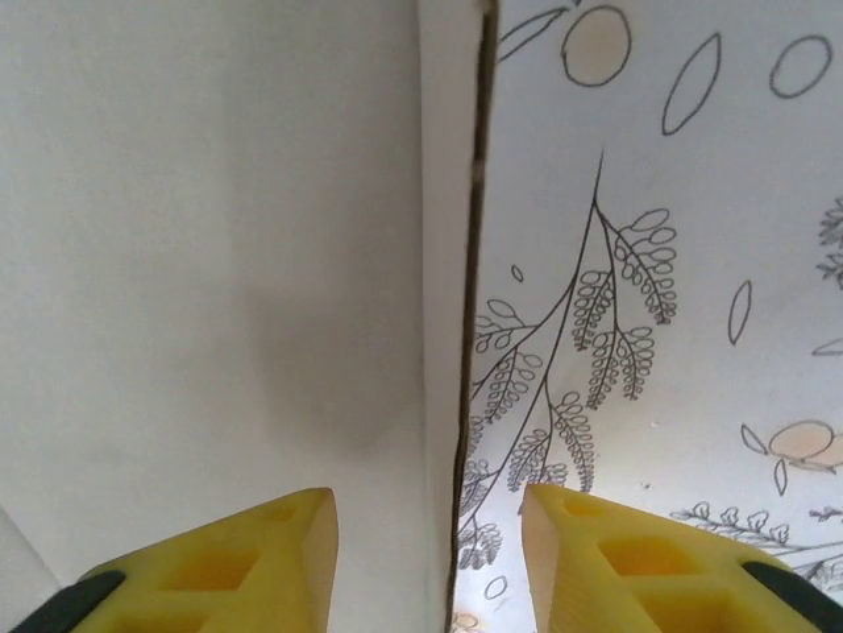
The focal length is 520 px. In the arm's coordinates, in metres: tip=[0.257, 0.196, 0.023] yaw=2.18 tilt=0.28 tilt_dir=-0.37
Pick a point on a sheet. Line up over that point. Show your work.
Sheet: pixel (656, 365)
Going straight down, the gripper lands at: (444, 460)
Error right in the image ≈ 0.034 m
Error up in the image ≈ 0.028 m
Image right, in the arm's axes = (cos(yaw), sin(yaw)) = (cos(2.18), sin(2.18)) = (-0.572, 0.820)
Image up, in the arm's axes = (-sin(yaw), cos(yaw)) = (-0.820, -0.572)
Move = error right * image right + error up * image up = 0.034 * (-0.572, 0.820) + 0.028 * (-0.820, -0.572) = (-0.042, 0.012) m
Target = tip + move = (0.257, 0.196) + (-0.042, 0.012) = (0.215, 0.208) m
Length of the move = sqrt((-0.042)^2 + 0.012^2) = 0.044 m
Lined up before the move (within 0.02 m)? 0.044 >= 0.02, so no
